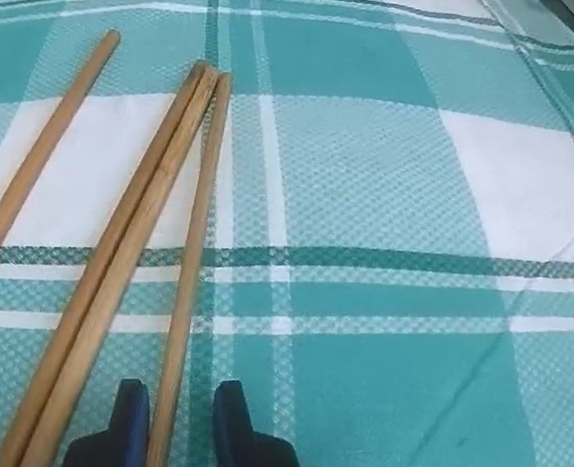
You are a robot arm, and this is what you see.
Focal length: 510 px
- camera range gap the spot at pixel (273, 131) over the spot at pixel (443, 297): 0.033 meters.
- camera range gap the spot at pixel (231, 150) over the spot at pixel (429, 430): 0.050 meters.
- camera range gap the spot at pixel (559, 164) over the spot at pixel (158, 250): 0.057 meters.
